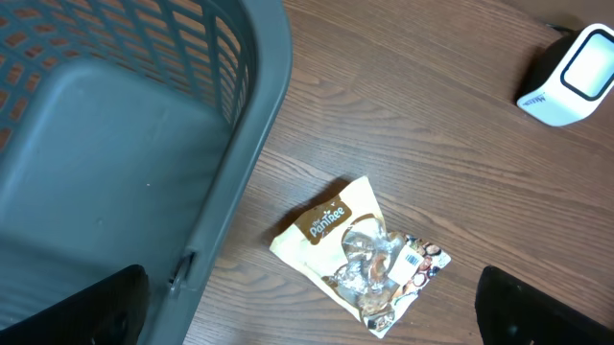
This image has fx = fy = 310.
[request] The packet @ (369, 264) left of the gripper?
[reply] no
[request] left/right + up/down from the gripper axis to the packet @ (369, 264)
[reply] You'd move 82 mm right and 220 mm down.
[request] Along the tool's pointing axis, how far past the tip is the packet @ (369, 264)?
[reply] That'd be 249 mm.
